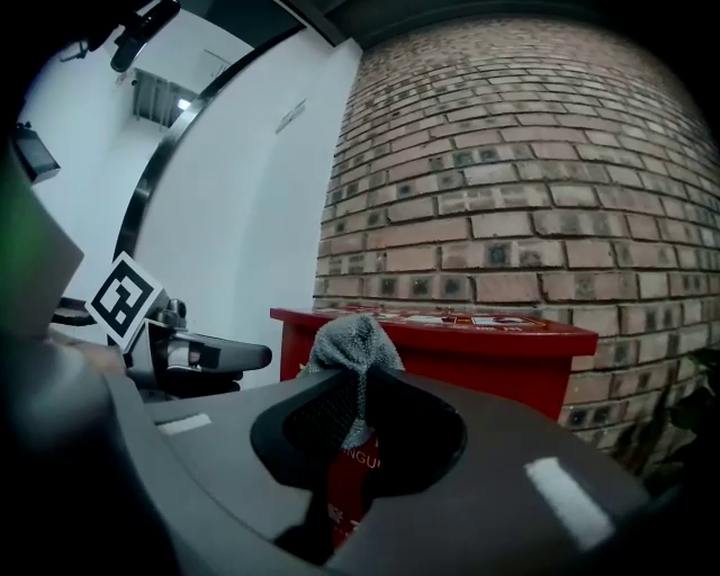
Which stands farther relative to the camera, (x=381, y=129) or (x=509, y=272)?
(x=381, y=129)

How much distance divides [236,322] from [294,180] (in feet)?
1.443

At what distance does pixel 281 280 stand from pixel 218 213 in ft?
0.791

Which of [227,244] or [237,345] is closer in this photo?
[237,345]

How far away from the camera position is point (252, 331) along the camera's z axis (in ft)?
1.229

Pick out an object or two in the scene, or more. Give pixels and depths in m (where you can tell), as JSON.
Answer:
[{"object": "brick wall", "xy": [507, 191], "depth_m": 0.251}, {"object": "grey mesh cloth", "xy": [354, 341]}, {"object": "red fire extinguisher box", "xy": [485, 359], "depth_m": 0.106}]

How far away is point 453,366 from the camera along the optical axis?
11.7cm

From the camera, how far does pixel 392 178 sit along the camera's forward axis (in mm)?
408

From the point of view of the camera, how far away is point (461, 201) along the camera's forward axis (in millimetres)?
305

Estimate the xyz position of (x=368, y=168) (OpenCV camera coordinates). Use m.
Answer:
(0.019, -0.356, 0.460)

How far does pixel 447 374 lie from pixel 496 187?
14.58 inches

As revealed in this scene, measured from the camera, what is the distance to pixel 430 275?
32.8 cm

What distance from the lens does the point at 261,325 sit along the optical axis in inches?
15.32

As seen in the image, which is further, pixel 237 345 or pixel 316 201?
pixel 316 201

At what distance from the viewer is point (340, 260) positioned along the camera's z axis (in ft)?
1.529

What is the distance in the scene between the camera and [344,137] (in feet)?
1.842

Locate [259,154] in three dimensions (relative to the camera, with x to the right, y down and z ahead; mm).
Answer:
(-307, -387, 386)

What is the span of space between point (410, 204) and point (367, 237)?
13.4cm
